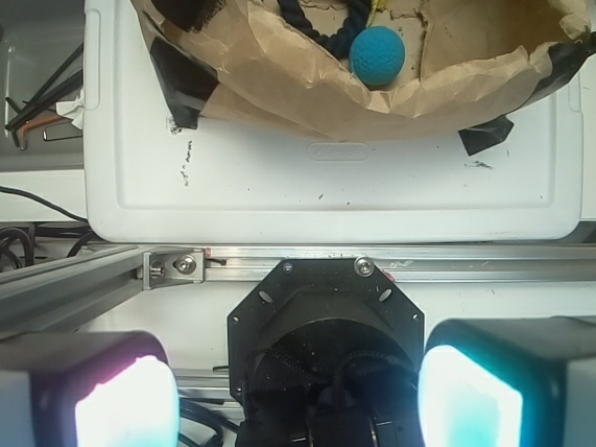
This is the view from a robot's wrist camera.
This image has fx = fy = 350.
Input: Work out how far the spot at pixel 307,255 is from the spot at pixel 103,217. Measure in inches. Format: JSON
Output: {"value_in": 7}
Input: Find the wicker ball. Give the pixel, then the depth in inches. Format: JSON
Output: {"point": null, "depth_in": null}
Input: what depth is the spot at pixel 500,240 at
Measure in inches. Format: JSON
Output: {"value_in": 11}
